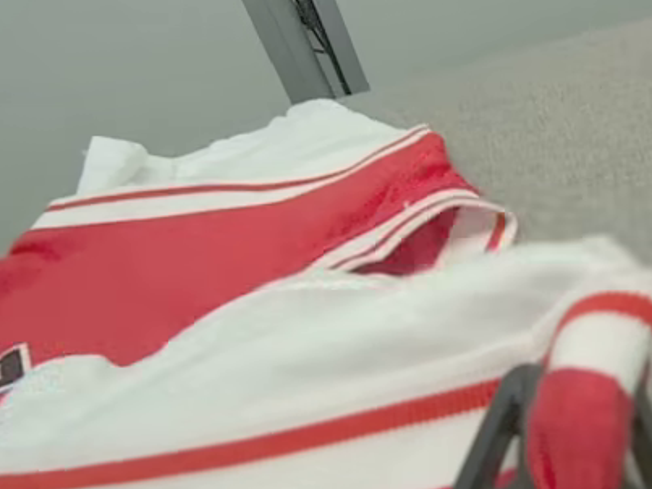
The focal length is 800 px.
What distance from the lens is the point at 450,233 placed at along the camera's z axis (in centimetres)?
23.5

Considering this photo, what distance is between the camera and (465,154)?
0.305 meters

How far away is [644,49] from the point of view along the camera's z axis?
339mm

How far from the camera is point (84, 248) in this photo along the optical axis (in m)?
0.312

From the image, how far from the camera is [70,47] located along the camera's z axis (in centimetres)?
76.6

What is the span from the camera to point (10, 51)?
77.4cm

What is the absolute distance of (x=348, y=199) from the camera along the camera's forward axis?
269 millimetres

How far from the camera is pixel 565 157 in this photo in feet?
0.896

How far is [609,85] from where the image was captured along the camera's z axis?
0.318 m
